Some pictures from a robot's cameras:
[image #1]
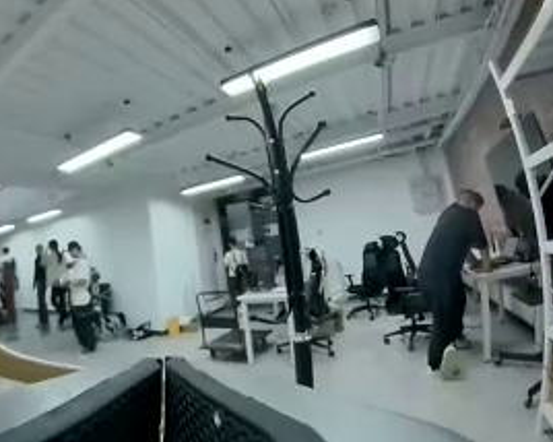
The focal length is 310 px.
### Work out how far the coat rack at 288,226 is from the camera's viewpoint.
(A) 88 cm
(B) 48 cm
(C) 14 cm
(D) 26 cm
A

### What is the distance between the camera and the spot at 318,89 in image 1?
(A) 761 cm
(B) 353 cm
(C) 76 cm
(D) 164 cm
B

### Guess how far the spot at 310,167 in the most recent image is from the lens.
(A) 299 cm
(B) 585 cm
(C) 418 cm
B

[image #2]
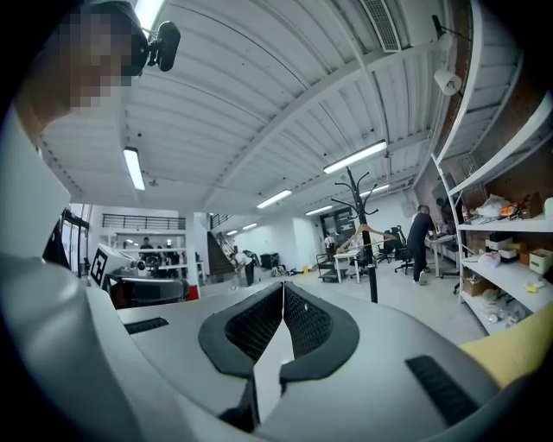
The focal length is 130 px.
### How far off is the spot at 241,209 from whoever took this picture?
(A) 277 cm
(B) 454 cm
B

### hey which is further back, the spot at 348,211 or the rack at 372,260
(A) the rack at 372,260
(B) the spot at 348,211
B

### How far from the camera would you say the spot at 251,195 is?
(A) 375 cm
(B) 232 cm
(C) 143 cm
A

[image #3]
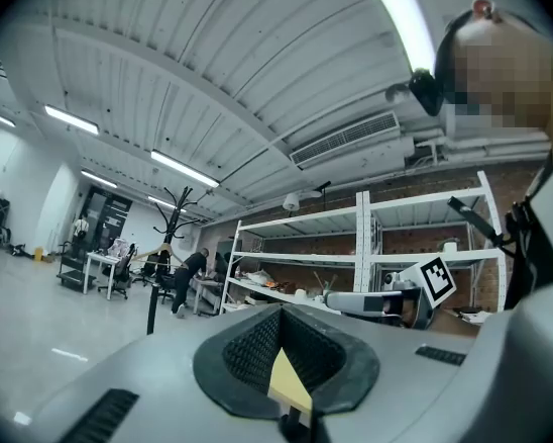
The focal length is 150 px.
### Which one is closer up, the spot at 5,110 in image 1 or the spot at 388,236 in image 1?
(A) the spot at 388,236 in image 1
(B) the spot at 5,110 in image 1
B

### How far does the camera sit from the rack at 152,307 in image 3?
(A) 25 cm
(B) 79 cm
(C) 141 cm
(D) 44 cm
B

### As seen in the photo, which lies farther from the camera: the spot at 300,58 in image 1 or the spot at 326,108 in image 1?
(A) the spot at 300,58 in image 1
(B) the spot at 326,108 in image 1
B

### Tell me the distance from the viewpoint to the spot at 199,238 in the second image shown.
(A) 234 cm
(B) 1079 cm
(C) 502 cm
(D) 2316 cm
C

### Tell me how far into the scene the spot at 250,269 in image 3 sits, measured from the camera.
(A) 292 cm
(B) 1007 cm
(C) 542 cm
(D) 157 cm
A

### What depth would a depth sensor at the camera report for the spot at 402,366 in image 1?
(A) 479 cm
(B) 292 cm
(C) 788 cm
B

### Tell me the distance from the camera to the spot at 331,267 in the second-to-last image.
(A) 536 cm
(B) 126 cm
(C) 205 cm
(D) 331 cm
D

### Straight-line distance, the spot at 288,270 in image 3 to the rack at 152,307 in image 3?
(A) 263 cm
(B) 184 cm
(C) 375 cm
B

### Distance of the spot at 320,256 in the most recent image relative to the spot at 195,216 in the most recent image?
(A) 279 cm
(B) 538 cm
B

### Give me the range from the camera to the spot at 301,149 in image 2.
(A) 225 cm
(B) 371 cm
A

